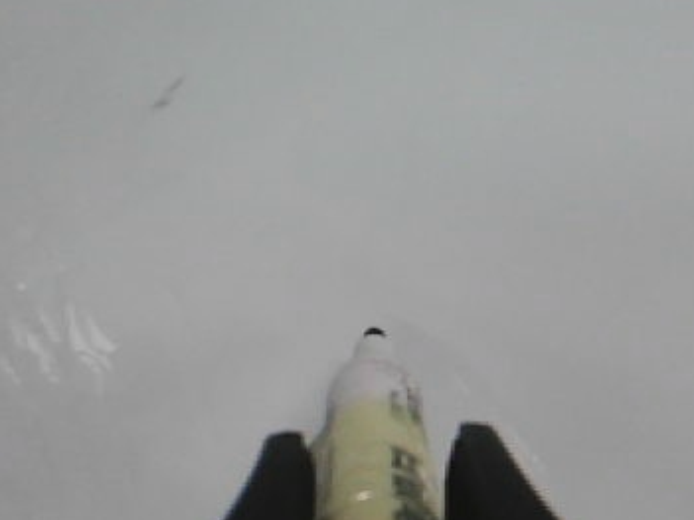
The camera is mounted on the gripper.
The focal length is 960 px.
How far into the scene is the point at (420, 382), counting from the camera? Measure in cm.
about 20.2 centimetres
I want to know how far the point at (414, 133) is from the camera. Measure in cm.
about 21.7 centimetres
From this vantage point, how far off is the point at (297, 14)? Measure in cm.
about 23.5 centimetres
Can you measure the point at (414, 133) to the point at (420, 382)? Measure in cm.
about 5.6 centimetres
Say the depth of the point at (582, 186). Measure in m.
about 0.201 metres
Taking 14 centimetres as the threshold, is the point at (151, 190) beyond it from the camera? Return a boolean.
true
